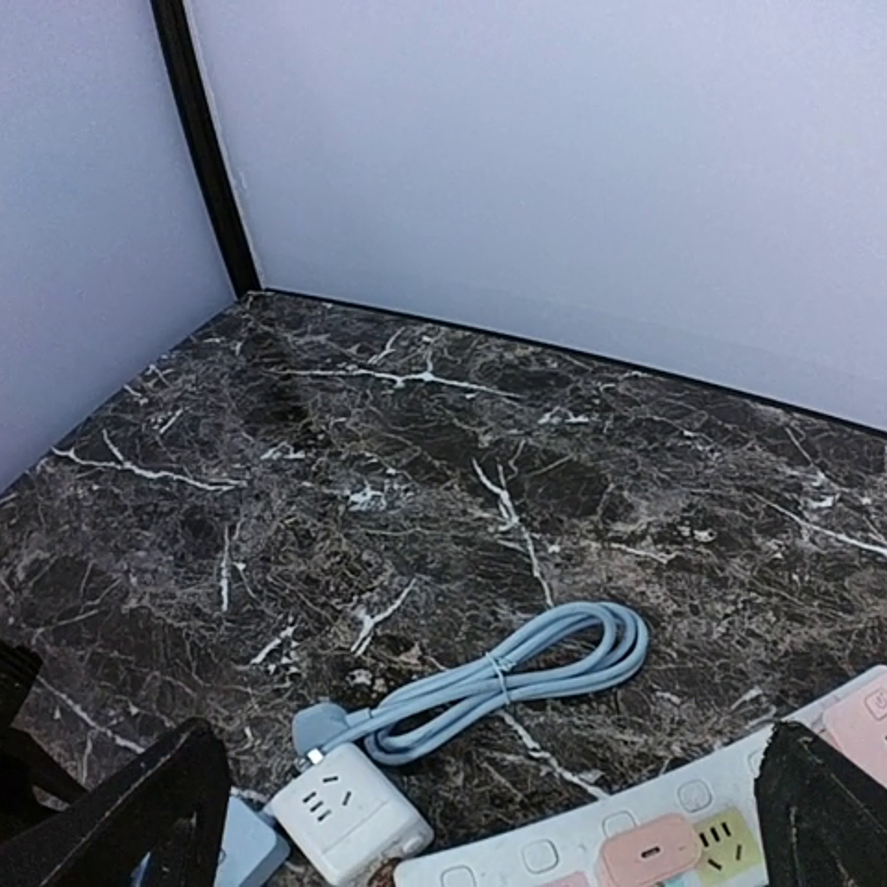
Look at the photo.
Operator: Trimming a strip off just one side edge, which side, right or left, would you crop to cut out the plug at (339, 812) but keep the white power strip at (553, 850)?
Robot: left
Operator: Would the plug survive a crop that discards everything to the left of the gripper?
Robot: no
